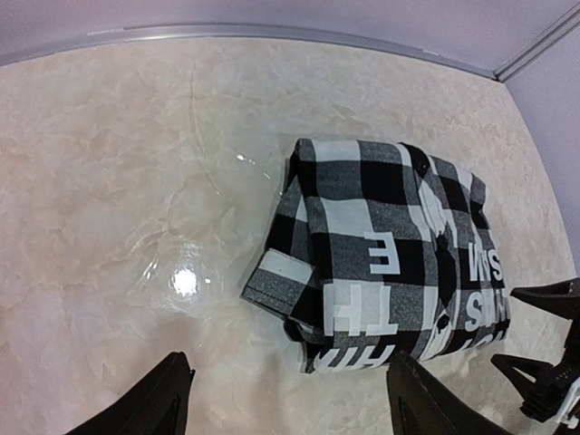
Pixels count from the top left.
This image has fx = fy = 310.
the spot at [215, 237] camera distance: 23.8 centimetres.
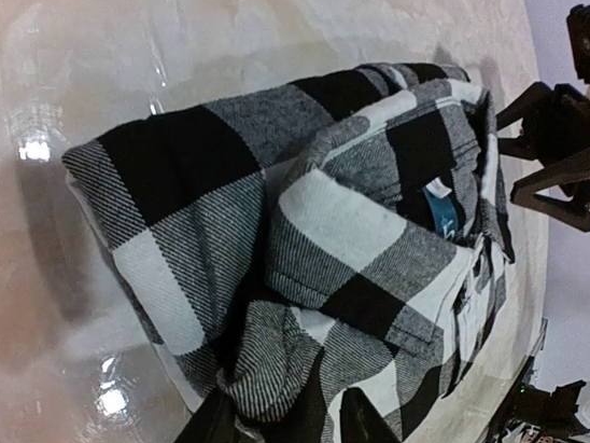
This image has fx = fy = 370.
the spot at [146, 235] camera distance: 9.2 centimetres.
